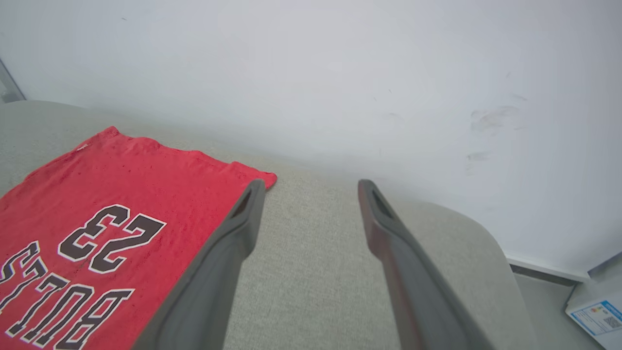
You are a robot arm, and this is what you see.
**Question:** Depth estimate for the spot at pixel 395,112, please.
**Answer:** It's roughly 50.3 cm from the lens.

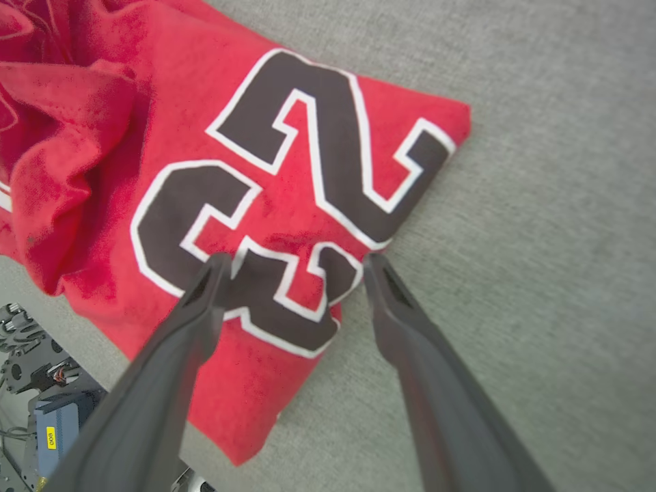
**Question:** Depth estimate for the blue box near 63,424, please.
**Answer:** It's roughly 41.4 cm from the lens.

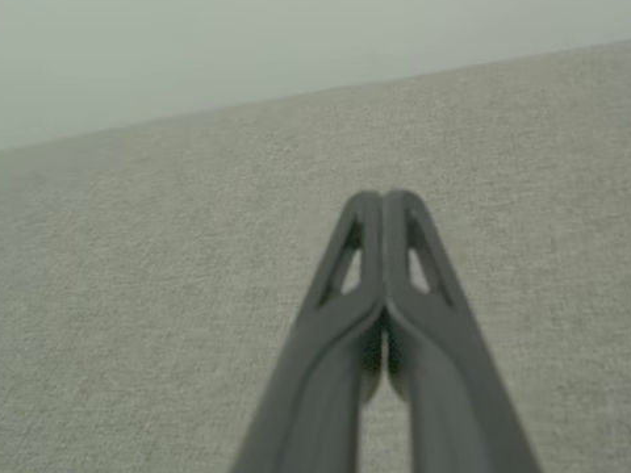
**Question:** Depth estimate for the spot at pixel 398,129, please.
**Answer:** It's roughly 39.3 cm from the lens.

